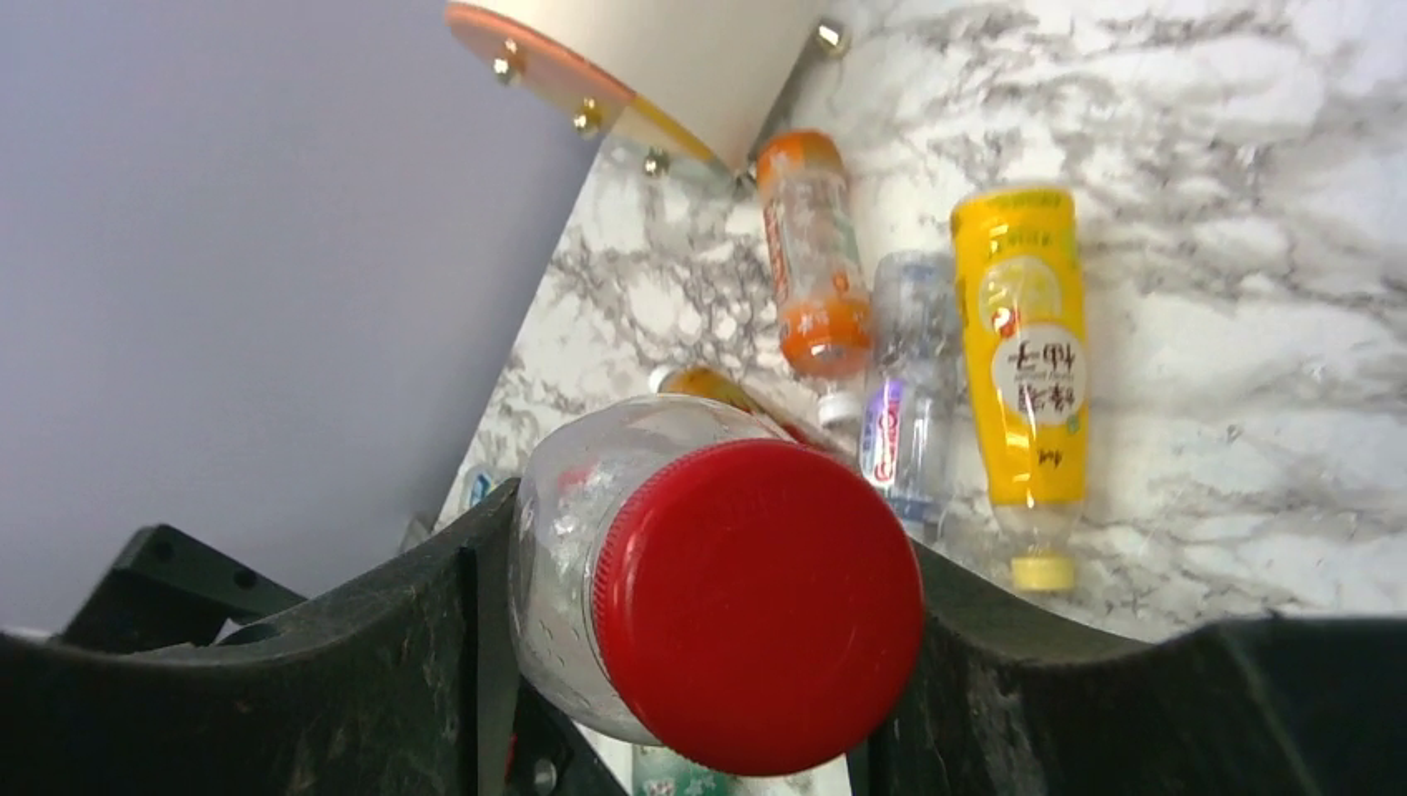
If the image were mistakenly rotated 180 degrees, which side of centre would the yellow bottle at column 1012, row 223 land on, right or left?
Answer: Left
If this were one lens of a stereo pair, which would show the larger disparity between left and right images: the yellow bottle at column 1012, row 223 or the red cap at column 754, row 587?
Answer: The red cap
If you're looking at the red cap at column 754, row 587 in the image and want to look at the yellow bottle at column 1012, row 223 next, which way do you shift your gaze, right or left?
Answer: Right
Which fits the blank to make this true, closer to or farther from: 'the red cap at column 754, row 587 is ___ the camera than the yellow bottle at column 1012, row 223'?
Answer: Closer to
